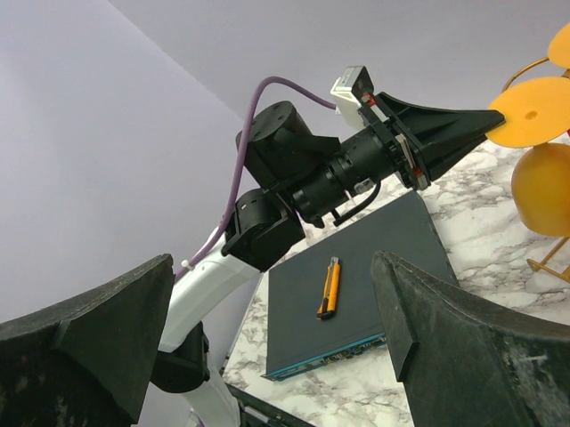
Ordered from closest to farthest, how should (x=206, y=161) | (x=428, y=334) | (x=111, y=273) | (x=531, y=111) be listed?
(x=428, y=334) < (x=531, y=111) < (x=111, y=273) < (x=206, y=161)

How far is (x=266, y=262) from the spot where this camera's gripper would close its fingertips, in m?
0.241

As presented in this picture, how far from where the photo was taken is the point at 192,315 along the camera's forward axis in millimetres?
427

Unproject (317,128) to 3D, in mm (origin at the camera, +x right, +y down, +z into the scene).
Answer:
(89, -261, 1041)

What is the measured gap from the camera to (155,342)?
0.129 meters

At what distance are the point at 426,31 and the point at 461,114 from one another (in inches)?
17.79

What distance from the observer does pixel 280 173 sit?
0.337m

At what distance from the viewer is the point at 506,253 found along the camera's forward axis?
60.3 centimetres

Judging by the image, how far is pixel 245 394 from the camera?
837 millimetres

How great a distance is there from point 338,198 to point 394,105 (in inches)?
4.44

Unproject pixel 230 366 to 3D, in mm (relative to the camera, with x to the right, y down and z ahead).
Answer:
(-154, 403, 928)

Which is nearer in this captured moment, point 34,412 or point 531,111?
point 34,412

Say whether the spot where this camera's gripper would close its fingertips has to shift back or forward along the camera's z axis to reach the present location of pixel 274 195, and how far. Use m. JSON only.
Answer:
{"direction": "forward", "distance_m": 0.205}

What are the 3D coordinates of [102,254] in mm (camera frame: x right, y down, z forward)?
(-432, 91, 810)

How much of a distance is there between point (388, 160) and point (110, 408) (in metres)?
0.307

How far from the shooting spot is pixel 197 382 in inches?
18.92

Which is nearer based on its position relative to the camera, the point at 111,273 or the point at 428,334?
the point at 428,334

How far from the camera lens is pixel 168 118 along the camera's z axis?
0.951 metres

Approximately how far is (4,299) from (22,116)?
38.0 centimetres

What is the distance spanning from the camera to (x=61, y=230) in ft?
2.483

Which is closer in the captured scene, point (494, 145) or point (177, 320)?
point (177, 320)

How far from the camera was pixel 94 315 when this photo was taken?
0.291 ft

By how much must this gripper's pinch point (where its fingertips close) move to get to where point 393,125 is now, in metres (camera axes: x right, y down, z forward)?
(0.108, -0.107, 0.188)

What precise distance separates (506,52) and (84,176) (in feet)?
3.038

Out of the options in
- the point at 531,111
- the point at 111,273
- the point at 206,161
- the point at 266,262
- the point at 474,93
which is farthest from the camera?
the point at 206,161

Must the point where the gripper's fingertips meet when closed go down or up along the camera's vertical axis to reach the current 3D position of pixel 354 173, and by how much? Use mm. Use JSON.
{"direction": "up", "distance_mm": 61}

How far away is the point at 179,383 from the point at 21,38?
79.0cm
